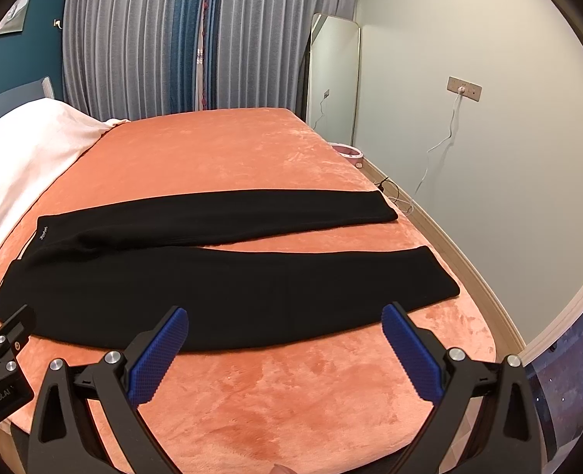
Is point (438,113) in excess of 200 centimetres from the lens?

no

Identify whichever of point (363,162) and point (111,144) lies farther from the camera.

point (363,162)

From the viewpoint of this shot, is point (358,294) under 70 centimetres away?

yes

Measure the straight-line distance from point (295,60) to point (438,113). Report lengths in centimeters. Roughly is fine.

about 127 centimetres

For this image, is the camera closer to point (295,60) or not, when compared with point (333,370)?

no

depth from camera for point (337,328)
Report lengths in centimeters. Roughly is fine.

about 27 centimetres

